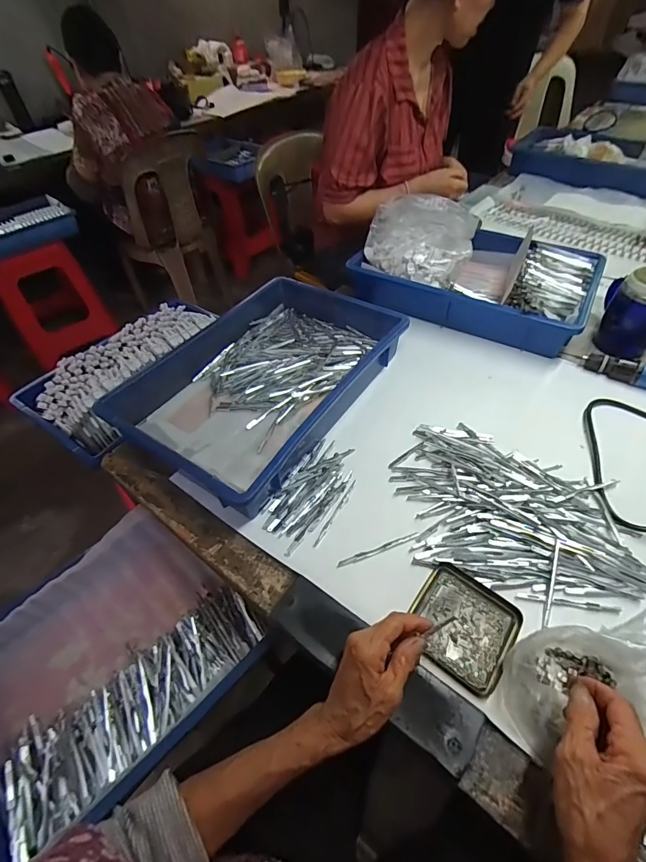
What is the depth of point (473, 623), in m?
0.396
